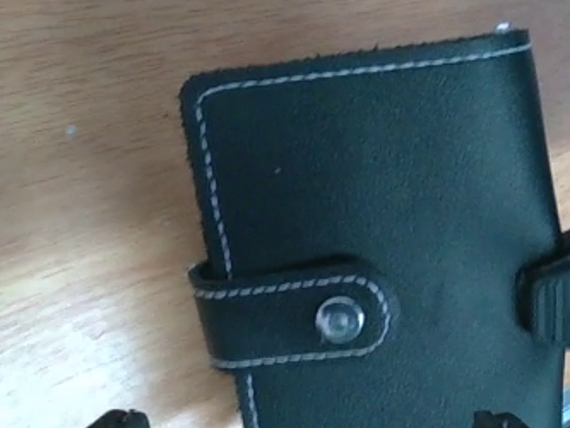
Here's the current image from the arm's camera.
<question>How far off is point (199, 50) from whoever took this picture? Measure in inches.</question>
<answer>About 6.8 inches.</answer>
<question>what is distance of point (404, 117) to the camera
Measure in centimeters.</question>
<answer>About 12.6 centimeters.</answer>
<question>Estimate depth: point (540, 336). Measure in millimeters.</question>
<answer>About 140 millimeters.</answer>
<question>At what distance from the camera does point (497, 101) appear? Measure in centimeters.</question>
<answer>About 12.7 centimeters.</answer>
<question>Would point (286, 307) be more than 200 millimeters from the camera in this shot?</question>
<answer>Nope.</answer>
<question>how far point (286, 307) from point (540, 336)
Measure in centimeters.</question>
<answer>About 5.4 centimeters.</answer>
